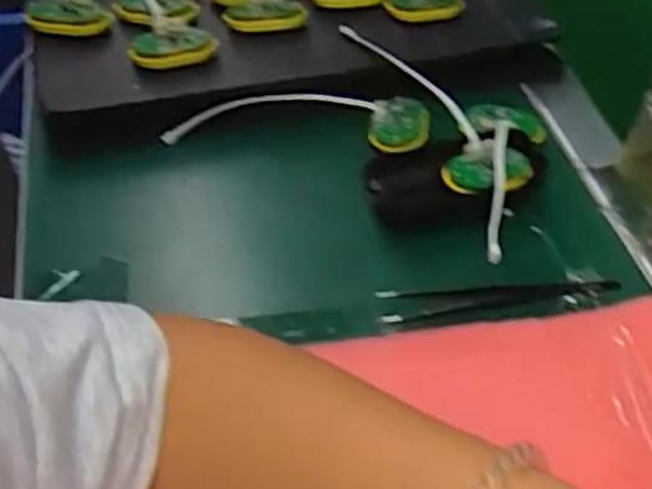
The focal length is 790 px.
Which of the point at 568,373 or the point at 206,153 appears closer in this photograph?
the point at 568,373

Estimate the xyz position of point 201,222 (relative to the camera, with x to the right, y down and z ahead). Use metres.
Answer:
(-0.088, -0.015, 0.582)

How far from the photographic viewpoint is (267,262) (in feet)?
1.956

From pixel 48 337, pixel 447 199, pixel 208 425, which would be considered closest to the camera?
pixel 48 337

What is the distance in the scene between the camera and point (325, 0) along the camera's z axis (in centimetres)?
60.0

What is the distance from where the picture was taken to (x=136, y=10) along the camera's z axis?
581mm

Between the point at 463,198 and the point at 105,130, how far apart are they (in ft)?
0.769

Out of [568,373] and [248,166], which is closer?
[568,373]

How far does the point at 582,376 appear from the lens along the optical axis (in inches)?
15.29

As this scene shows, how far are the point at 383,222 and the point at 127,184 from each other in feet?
0.605

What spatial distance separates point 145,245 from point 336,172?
5.98 inches

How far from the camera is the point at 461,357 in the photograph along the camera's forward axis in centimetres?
39.8

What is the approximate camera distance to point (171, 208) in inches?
22.58

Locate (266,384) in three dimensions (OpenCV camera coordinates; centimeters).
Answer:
(-2.3, 5.4, 30.4)

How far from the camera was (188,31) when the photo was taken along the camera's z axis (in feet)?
1.847

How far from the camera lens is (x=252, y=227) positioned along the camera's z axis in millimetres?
584

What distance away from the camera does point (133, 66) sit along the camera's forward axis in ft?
1.805

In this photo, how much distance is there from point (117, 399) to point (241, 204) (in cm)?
30.0

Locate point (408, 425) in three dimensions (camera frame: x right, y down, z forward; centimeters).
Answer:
(2.9, 6.3, 27.2)

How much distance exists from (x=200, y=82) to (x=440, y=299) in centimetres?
22.5

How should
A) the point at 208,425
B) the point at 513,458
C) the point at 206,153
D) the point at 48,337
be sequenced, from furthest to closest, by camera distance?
the point at 206,153 > the point at 208,425 > the point at 48,337 > the point at 513,458

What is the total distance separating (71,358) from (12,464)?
3.9 cm

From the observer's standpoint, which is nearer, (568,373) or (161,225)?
(568,373)
